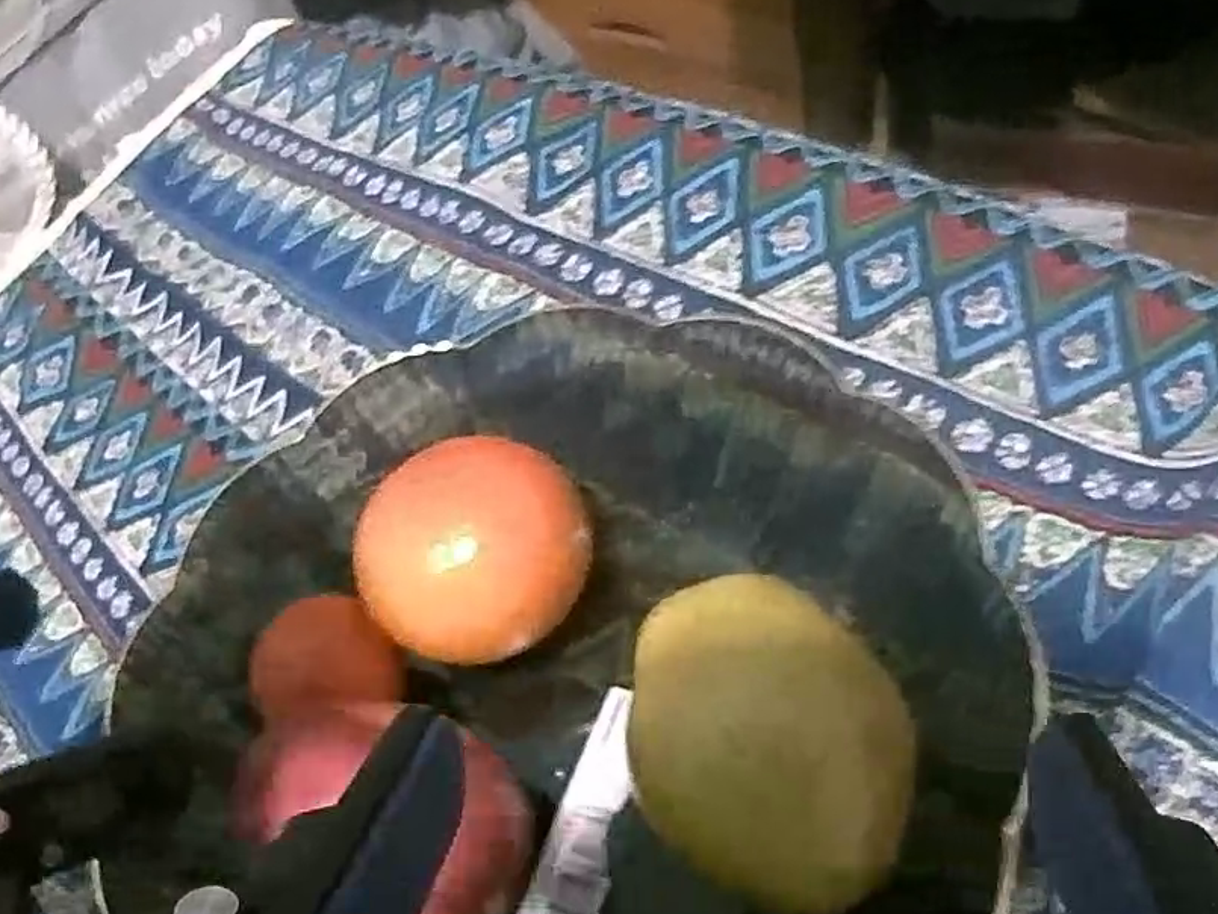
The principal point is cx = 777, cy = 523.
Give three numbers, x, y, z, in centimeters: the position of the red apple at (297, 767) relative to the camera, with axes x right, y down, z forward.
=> (-10.1, 6.4, 18.8)
